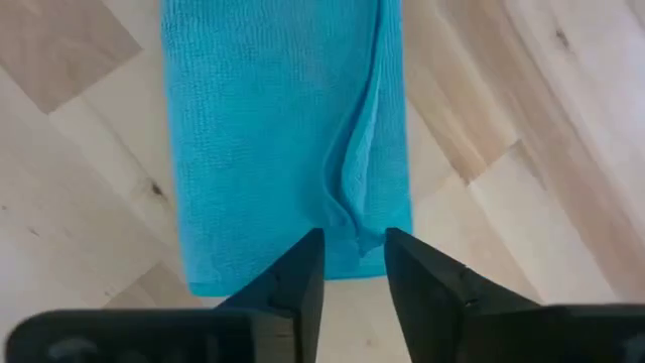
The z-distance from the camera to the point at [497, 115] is 0.18 m.
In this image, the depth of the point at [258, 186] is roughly 0.14 m.
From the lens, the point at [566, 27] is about 0.19 m away.
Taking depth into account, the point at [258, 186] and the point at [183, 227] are 0.04 m apart.
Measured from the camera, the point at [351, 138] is 0.15 m away.
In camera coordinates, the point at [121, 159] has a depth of 0.14 m.
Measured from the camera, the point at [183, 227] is 0.14 m away.
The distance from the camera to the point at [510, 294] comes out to 0.06 m.
